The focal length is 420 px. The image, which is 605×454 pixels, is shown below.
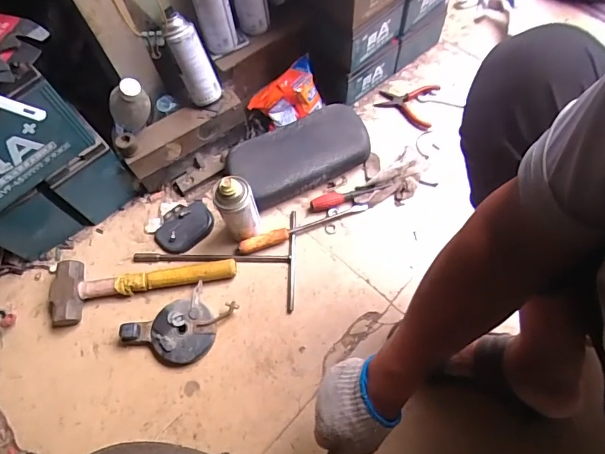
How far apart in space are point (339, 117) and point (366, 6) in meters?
0.21

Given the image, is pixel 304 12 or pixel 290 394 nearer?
pixel 290 394

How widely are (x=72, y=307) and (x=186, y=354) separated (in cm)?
22.7

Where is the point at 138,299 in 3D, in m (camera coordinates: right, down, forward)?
(-0.306, 0.135, 0.790)

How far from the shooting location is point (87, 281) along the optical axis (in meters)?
0.78

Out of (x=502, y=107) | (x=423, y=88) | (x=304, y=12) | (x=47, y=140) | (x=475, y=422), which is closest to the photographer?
(x=502, y=107)

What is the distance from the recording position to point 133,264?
0.82 meters

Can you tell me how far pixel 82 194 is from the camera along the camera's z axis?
0.82 meters

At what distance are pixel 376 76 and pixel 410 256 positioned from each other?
1.384ft

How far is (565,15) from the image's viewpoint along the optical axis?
3.485ft

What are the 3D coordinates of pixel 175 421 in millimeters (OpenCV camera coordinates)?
(-211, 322, 702)

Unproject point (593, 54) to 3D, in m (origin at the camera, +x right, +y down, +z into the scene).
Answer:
(0.268, -0.158, 0.390)

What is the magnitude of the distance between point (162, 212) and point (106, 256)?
138mm

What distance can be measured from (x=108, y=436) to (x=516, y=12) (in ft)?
4.14

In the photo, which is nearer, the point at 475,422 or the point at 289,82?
the point at 475,422

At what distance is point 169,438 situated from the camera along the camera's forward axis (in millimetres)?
692

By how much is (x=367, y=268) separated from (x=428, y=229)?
150 mm

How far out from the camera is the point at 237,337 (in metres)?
0.76

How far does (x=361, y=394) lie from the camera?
496 millimetres

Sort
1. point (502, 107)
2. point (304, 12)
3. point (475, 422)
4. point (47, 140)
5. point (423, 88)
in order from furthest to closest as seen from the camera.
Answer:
point (423, 88)
point (304, 12)
point (475, 422)
point (47, 140)
point (502, 107)

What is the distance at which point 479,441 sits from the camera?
73.5 cm

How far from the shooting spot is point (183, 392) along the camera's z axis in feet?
2.37
